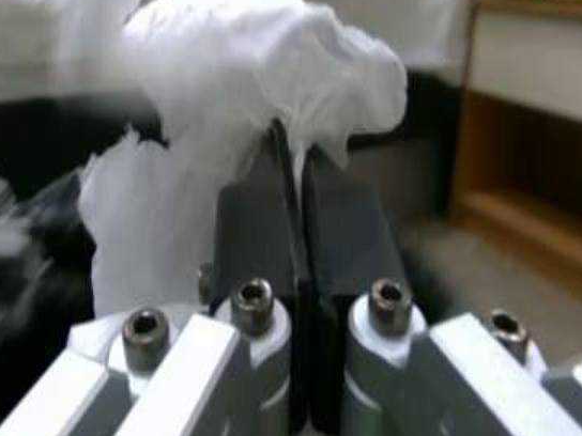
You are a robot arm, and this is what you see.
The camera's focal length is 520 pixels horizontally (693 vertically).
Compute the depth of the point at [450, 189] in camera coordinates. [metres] 1.283
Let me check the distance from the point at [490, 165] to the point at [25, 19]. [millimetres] 1031
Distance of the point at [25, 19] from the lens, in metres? 0.648
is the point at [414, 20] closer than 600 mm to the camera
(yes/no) No.
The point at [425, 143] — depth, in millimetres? 1194
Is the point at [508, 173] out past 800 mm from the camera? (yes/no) Yes.
